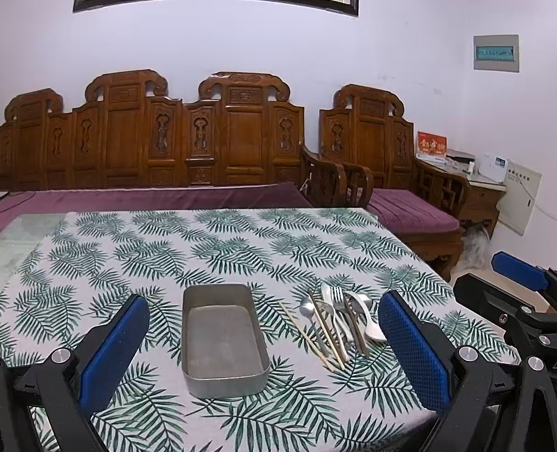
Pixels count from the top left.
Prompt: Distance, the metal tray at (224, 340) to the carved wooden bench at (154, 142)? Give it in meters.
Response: About 1.328 meters, straight-line.

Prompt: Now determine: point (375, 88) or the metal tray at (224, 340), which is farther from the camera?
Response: Point (375, 88), it's more distant.

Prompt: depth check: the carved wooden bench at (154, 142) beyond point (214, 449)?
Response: Yes

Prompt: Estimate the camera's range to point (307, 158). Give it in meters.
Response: Approximately 1.474 meters.

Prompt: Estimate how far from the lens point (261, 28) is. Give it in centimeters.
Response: Around 136.3 centimeters.

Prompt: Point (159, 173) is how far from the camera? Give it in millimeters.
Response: Point (159, 173) sits about 1467 millimeters away.

